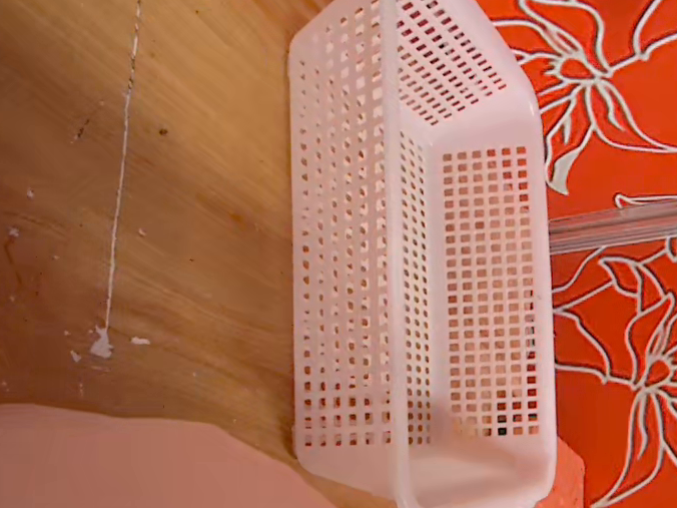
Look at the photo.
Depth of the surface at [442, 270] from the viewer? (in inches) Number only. 24.5
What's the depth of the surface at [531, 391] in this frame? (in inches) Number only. 22.0
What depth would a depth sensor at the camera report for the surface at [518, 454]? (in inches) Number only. 21.5
